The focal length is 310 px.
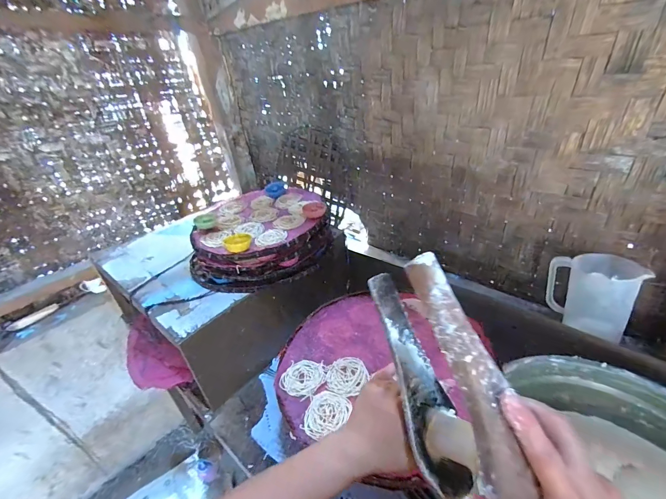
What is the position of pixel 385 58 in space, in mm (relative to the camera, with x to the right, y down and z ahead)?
(132, -481, 785)

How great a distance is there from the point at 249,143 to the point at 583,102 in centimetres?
117.0

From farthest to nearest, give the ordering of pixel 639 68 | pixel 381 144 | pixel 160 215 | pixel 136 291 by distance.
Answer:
pixel 160 215, pixel 381 144, pixel 136 291, pixel 639 68

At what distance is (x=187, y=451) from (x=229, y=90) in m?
1.600

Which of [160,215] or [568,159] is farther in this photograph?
[160,215]

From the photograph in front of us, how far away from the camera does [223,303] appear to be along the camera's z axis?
0.714m

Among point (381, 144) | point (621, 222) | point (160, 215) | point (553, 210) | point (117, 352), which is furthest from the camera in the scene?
point (160, 215)

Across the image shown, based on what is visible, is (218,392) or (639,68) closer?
(639,68)

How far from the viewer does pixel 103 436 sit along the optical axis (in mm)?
1257

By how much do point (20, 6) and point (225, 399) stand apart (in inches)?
48.18

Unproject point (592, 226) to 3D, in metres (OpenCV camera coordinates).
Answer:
(0.539, -0.047, 0.649)

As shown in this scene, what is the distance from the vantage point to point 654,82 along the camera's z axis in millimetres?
493

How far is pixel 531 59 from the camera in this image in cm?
57.9

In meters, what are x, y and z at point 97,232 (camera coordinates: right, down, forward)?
(-0.902, -0.066, 1.193)

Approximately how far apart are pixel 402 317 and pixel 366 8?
0.788 m

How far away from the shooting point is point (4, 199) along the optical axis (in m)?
0.977

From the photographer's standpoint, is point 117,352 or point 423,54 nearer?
point 423,54

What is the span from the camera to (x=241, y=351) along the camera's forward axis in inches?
30.05

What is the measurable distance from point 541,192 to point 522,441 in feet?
2.062

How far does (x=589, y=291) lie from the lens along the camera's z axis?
63.3 centimetres

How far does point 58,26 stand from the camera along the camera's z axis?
0.937m

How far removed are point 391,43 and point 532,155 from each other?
1.373 feet

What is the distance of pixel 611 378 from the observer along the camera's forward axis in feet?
1.821
